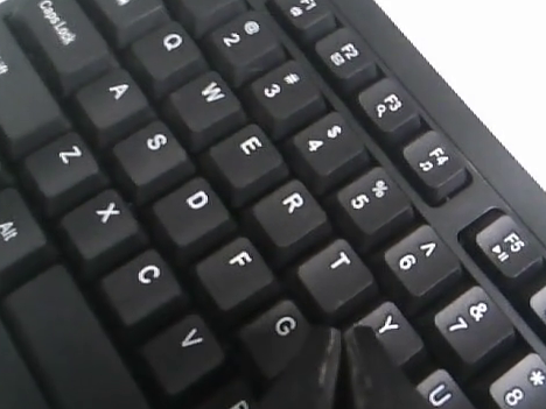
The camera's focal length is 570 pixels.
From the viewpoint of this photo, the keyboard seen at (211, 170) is 14 cm away.
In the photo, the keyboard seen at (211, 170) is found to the left of the gripper.
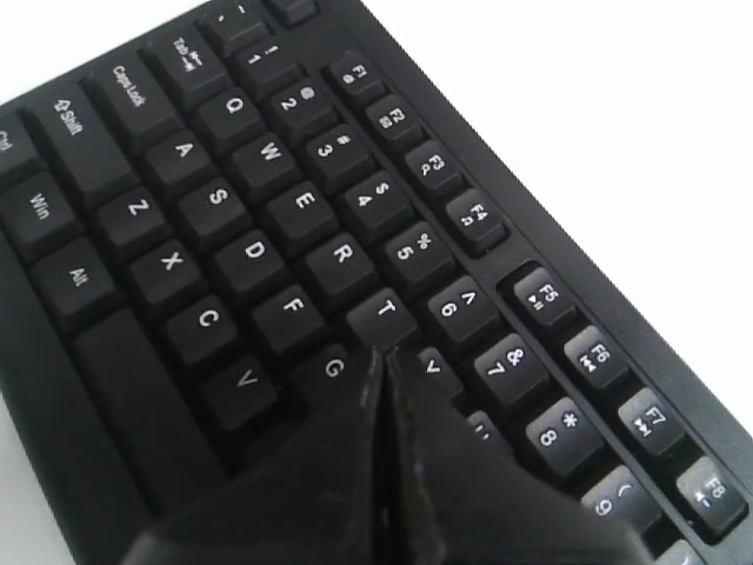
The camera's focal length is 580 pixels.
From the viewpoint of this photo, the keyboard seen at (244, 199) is 16 cm away.
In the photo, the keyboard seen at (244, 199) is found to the left of the gripper.
